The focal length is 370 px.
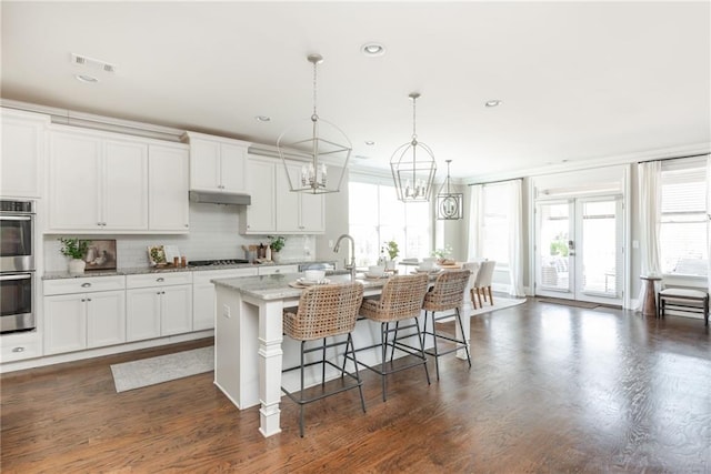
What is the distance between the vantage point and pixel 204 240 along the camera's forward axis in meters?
5.19

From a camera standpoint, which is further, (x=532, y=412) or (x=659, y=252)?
(x=659, y=252)

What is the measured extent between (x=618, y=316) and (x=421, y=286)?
180 inches

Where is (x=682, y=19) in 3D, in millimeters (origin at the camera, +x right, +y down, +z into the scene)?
(2138, -1423, 2445)

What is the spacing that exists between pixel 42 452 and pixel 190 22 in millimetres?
2856

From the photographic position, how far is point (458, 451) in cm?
229

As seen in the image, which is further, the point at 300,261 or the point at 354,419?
the point at 300,261

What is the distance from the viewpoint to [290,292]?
8.39ft

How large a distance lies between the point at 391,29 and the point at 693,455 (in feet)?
10.7

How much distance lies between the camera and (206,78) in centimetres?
333

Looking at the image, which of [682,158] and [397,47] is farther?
[682,158]

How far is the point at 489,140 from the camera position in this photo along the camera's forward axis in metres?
5.52

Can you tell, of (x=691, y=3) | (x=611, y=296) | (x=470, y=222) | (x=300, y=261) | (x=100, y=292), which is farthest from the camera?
(x=470, y=222)

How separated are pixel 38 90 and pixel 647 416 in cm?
587

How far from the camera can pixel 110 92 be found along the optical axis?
3639 mm

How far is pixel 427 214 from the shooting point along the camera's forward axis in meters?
8.66

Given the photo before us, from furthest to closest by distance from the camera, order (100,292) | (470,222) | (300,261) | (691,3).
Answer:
(470,222), (300,261), (100,292), (691,3)

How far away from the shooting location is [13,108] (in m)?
3.82

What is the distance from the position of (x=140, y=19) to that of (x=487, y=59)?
2.51 m

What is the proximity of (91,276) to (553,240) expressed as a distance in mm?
7709

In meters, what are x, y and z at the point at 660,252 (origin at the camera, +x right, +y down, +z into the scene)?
(4.99, 0.25, 6.12)

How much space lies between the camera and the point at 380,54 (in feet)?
9.50

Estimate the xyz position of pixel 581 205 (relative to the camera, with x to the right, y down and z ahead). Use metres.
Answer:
(4.33, -0.60, 7.17)
